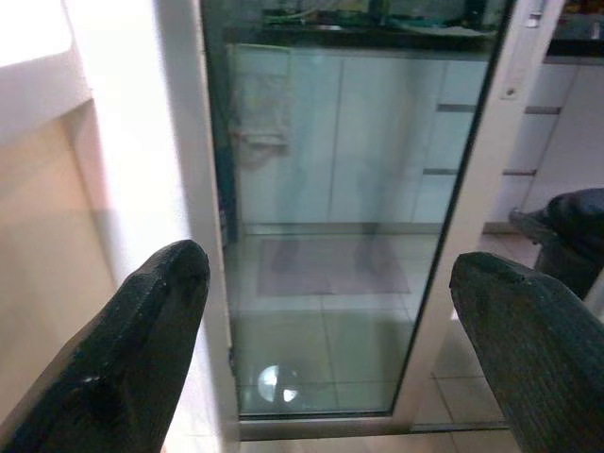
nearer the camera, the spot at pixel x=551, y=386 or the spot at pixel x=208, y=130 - The spot at pixel x=551, y=386.
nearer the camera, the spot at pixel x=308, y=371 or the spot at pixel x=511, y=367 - The spot at pixel x=511, y=367.
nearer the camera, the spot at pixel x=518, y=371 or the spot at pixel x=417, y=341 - The spot at pixel x=518, y=371.
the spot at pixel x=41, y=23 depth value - 262 millimetres.
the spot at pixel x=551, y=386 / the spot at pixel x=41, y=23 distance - 338 millimetres.
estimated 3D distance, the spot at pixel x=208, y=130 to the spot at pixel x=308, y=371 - 616 millimetres.
